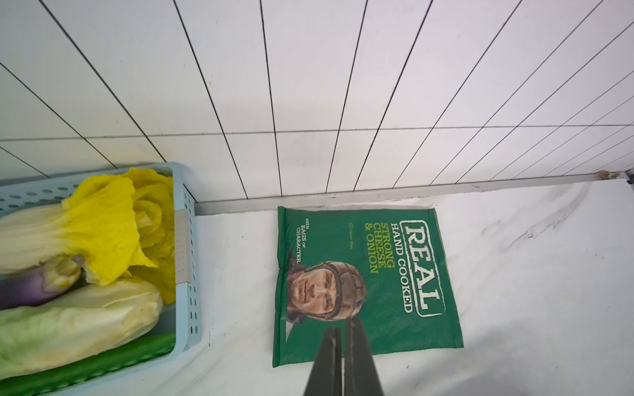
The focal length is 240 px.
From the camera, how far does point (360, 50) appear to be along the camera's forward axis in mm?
194

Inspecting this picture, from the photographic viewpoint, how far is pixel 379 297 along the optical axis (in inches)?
12.86

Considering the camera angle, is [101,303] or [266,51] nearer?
[266,51]

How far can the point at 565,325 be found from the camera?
0.349 metres

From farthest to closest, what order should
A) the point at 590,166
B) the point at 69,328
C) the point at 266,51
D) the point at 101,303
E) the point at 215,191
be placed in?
the point at 590,166 → the point at 215,191 → the point at 101,303 → the point at 69,328 → the point at 266,51

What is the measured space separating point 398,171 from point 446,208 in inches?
4.73

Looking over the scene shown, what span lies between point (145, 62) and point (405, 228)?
0.357 metres

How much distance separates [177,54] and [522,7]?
0.866ft

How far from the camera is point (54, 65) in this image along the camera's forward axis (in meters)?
0.178

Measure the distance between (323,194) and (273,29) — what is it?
0.806ft

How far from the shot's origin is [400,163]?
34.5 cm

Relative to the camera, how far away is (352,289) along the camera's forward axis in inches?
12.85

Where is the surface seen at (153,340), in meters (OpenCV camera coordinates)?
(-0.168, 0.138, 0.255)

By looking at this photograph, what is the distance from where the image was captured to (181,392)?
278mm

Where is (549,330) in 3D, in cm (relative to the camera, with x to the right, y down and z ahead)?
(34.6, 18.6, 34.3)

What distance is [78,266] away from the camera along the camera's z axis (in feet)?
0.806

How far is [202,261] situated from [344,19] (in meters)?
0.310

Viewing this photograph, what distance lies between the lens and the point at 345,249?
0.348 m

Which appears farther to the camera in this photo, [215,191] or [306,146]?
[215,191]

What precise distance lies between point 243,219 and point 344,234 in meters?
0.151

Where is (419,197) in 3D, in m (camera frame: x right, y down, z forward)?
(0.179, -0.001, 0.409)

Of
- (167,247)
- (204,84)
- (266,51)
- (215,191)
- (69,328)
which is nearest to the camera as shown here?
(266,51)

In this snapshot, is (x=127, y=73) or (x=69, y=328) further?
(x=69, y=328)
